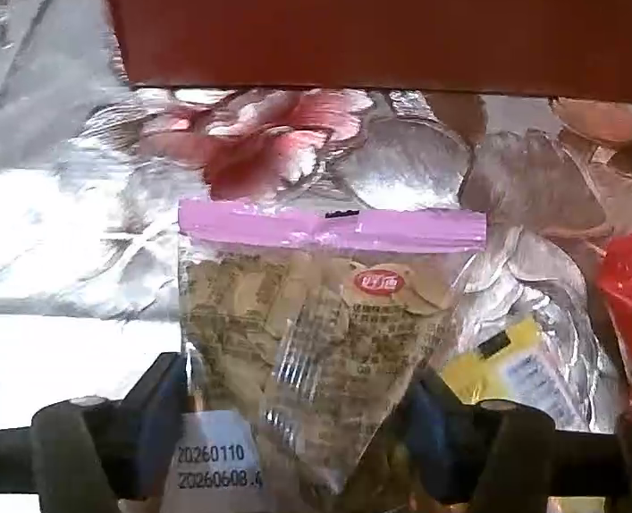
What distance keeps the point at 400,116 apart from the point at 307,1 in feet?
0.174

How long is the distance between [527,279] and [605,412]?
4.7 centimetres

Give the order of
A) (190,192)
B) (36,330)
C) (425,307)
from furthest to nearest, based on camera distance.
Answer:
(190,192) > (36,330) > (425,307)

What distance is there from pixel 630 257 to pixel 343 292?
3.46 inches

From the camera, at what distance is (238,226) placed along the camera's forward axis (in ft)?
0.525

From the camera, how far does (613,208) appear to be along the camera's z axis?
0.672 ft

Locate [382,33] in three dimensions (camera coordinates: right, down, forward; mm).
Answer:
(20, -64, 185)

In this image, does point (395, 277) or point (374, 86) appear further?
point (374, 86)

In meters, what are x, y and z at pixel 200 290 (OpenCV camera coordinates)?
(-0.026, 0.008, 0.150)

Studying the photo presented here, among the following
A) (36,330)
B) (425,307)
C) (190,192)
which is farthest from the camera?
(190,192)

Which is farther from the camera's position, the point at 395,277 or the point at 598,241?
the point at 598,241

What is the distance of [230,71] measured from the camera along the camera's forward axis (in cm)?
19.8

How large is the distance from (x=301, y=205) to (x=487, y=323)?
0.063m

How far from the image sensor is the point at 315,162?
0.199 meters

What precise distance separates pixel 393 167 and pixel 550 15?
67 mm

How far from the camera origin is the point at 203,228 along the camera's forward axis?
16.1 centimetres

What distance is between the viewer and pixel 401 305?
14.0 cm

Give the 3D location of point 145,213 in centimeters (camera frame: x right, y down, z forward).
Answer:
(-4.9, -1.2, 18.7)

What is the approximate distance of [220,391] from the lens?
137 mm

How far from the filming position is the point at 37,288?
0.175 meters

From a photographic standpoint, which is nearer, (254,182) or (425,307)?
(425,307)

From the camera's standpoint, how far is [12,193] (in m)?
0.184

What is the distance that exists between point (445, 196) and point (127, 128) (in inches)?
3.93
